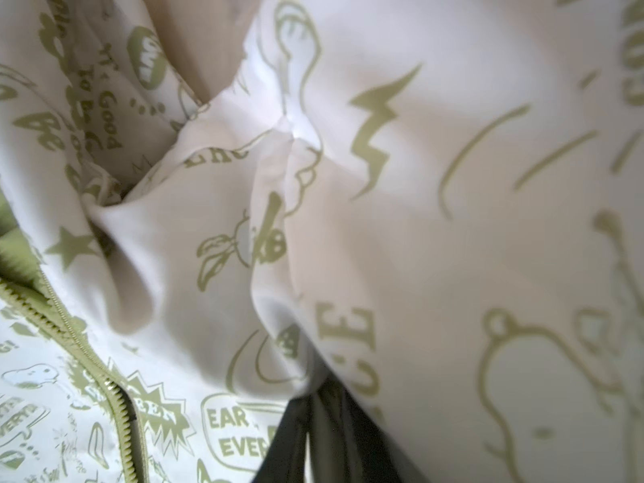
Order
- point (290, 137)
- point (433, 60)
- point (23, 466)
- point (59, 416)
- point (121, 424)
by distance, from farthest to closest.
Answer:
1. point (23, 466)
2. point (59, 416)
3. point (121, 424)
4. point (290, 137)
5. point (433, 60)

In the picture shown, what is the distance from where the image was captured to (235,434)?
117mm

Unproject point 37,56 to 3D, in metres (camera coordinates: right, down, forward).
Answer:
(-0.096, -0.058, 0.092)

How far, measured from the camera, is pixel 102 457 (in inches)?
7.40

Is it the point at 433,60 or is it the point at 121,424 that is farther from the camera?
the point at 121,424

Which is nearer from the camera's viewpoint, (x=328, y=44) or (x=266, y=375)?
(x=328, y=44)

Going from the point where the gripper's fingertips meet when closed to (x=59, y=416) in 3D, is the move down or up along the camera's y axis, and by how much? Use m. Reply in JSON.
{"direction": "down", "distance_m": 0.067}

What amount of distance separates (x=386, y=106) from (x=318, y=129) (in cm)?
1.8

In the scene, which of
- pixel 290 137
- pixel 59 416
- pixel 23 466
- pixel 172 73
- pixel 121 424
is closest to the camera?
pixel 290 137

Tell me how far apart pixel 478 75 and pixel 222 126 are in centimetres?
8.3

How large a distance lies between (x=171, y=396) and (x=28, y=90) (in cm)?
12.2

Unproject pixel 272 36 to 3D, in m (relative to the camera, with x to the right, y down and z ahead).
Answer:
(-0.013, -0.049, 0.070)

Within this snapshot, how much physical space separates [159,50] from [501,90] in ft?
0.418

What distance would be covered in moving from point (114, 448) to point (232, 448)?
12.3cm

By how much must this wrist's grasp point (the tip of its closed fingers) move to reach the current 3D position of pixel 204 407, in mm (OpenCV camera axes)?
(-53, 18, 24)

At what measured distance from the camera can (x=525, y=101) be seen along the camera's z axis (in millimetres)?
62

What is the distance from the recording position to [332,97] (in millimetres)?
66

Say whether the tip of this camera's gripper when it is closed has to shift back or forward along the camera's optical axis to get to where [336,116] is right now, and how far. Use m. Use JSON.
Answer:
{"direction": "back", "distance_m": 0.029}

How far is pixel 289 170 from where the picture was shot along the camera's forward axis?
0.253ft

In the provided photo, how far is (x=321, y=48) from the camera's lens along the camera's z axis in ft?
0.212

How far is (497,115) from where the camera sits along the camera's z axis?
0.204ft

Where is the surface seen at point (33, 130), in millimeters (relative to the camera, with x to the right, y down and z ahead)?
(-91, -33, 86)

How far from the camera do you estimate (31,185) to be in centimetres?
8.4

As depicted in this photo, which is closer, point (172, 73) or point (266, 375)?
point (266, 375)

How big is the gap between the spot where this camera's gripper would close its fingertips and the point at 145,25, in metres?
0.153

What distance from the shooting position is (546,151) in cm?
6.4

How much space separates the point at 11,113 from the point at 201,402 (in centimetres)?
11.6
